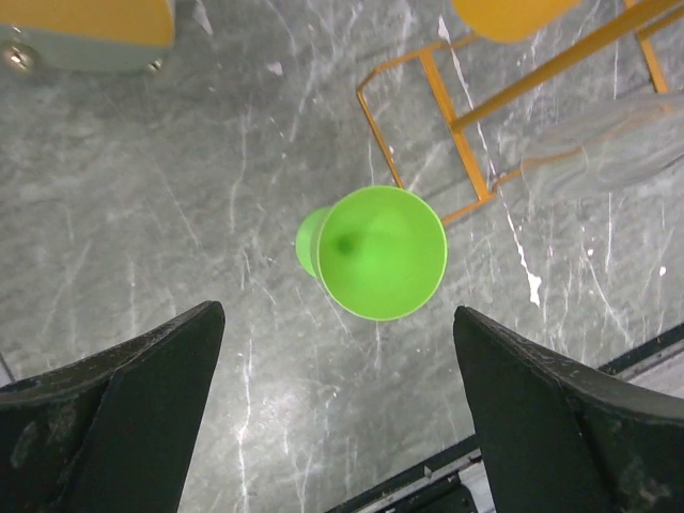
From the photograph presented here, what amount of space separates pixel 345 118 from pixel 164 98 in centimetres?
16.9

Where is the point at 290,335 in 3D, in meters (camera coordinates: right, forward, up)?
(-0.050, 0.415, -0.075)

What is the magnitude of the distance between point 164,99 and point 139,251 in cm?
14.0

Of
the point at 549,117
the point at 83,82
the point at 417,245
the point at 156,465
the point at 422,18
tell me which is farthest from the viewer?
the point at 549,117

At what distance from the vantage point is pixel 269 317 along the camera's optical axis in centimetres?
41.0

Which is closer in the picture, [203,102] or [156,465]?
[156,465]

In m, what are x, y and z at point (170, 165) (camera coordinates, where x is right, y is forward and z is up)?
(-0.156, 0.383, 0.087)

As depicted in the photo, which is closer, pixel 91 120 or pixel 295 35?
pixel 91 120

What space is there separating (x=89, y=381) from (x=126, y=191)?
1.118ft

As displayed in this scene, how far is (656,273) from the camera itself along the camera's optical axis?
0.501 m

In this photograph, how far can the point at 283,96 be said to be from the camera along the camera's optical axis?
39.9 centimetres

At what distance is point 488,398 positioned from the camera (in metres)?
0.116

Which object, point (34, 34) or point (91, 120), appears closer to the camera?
point (34, 34)

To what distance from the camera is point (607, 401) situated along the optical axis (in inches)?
2.75

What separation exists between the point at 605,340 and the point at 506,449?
47.6 centimetres

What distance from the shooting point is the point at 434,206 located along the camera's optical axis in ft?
1.436

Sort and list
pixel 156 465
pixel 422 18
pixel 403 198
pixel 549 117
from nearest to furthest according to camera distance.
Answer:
pixel 156 465 < pixel 403 198 < pixel 422 18 < pixel 549 117

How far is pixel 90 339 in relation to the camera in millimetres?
379

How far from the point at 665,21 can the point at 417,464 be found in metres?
0.564

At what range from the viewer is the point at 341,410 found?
16.98 inches

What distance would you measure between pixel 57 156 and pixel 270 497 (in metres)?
0.382

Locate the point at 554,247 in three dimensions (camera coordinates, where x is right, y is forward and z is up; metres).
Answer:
(0.240, 0.469, 0.014)

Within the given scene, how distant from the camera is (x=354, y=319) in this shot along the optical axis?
0.427m
